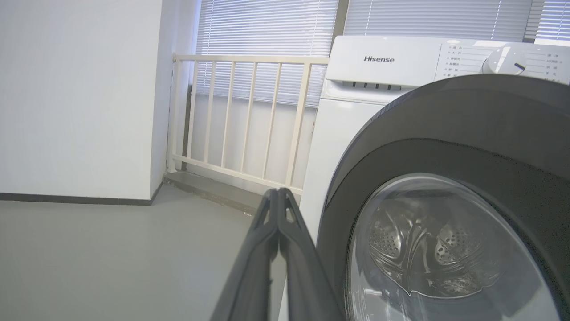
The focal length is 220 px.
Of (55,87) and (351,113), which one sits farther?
(55,87)

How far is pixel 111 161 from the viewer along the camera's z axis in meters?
1.205

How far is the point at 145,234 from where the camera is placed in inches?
40.03

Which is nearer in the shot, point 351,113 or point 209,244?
point 351,113

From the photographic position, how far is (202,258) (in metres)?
0.920

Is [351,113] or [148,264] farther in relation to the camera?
[148,264]

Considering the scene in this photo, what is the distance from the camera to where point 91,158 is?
117.3 cm

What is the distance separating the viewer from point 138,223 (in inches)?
42.87

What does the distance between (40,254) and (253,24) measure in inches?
56.55

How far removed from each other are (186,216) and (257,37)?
1.091 m

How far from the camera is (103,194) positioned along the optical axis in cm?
122.6

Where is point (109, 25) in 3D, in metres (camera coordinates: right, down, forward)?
(-0.886, -0.668, 1.076)

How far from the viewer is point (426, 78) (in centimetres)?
37.5

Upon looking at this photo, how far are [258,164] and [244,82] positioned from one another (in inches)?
20.09

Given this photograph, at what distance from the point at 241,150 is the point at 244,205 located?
1.131 feet

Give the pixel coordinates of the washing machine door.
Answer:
[445, 125]

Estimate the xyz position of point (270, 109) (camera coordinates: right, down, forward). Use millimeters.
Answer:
(-81, -271, 1299)

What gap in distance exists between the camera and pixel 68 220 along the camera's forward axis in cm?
101.2
